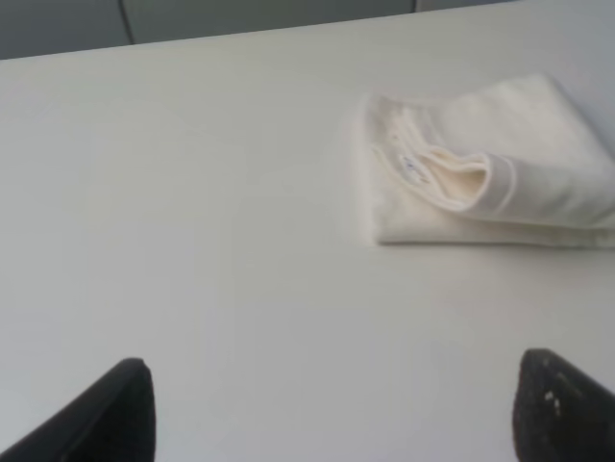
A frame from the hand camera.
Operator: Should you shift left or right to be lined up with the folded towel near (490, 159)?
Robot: Right
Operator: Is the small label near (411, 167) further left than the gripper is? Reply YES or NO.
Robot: NO
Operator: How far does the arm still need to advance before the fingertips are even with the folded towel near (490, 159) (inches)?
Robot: Approx. 11.7 inches
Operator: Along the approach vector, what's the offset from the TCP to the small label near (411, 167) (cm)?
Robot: Approx. 37.2 centimeters
